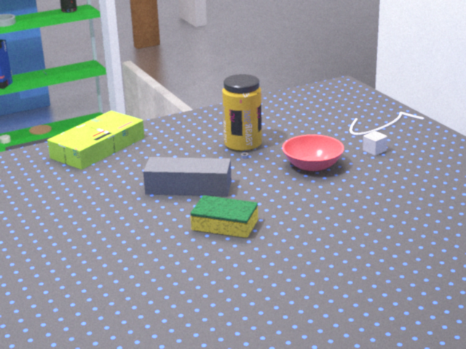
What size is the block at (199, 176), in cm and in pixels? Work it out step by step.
Physical size ≈ 15.2 cm
Edges: (143, 175), (231, 177)
Size in pixels = sqrt((231 - 143)^2 + (177 - 175)^2) = 88 px
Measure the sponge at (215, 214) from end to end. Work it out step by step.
Physical size ≈ 10.9 cm
Edges: (191, 212), (257, 220)
Size in pixels = sqrt((257 - 191)^2 + (220 - 212)^2) = 66 px
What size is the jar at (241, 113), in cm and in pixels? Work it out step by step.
Physical size ≈ 14.6 cm
Edges: (241, 74), (242, 150)
Size in pixels = sqrt((242 - 241)^2 + (150 - 74)^2) = 76 px
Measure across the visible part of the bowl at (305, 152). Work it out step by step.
Physical size ≈ 10.6 cm
Edges: (284, 152), (341, 152)
Size in pixels = 341 - 284 = 57 px
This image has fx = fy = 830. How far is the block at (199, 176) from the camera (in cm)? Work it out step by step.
Distance from the camera = focal length * physical size / size in pixels = 830 * 15.2 / 88 = 143.4 cm
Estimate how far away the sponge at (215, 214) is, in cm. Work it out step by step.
Distance from the camera = focal length * physical size / size in pixels = 830 * 10.9 / 66 = 137.1 cm
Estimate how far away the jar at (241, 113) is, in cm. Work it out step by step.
Distance from the camera = focal length * physical size / size in pixels = 830 * 14.6 / 76 = 159.4 cm
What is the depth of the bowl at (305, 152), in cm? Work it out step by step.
Distance from the camera = focal length * physical size / size in pixels = 830 * 10.6 / 57 = 154.4 cm
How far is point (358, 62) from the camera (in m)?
4.32
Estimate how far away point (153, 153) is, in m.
1.61
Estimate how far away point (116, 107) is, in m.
2.97
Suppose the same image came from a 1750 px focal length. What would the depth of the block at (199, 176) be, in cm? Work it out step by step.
Distance from the camera = focal length * physical size / size in pixels = 1750 * 15.2 / 88 = 302.3 cm
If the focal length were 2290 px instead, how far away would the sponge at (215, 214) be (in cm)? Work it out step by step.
Distance from the camera = focal length * physical size / size in pixels = 2290 * 10.9 / 66 = 378.2 cm
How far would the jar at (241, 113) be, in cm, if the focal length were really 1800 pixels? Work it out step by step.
Distance from the camera = focal length * physical size / size in pixels = 1800 * 14.6 / 76 = 345.8 cm
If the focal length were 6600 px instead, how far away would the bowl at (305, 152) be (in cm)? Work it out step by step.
Distance from the camera = focal length * physical size / size in pixels = 6600 * 10.6 / 57 = 1227.4 cm
